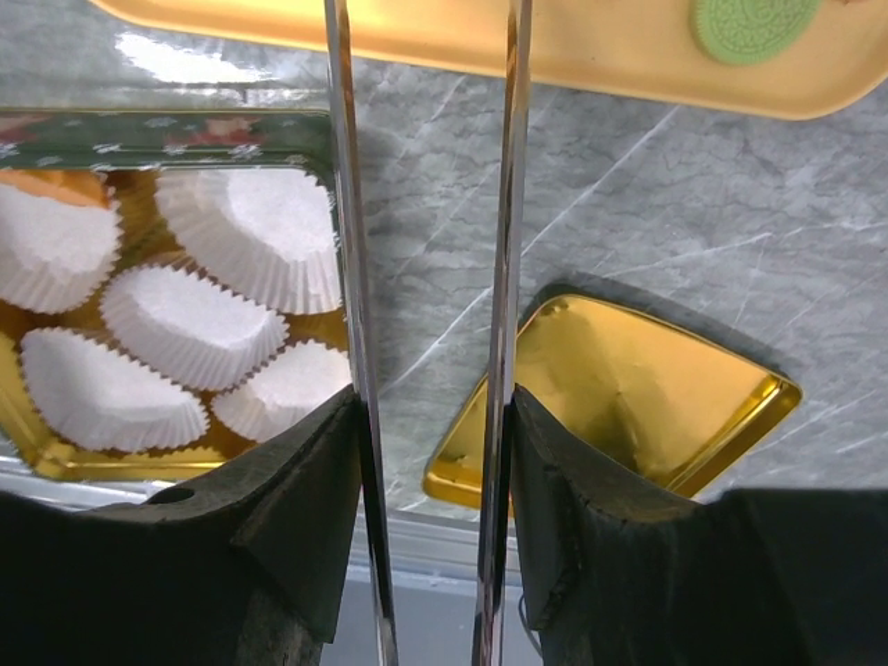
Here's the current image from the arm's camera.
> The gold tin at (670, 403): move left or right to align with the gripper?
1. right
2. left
2
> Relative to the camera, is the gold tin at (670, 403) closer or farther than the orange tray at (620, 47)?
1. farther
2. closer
1
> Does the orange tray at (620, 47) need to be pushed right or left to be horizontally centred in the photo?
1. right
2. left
2
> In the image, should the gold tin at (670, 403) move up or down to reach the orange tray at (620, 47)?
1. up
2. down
1
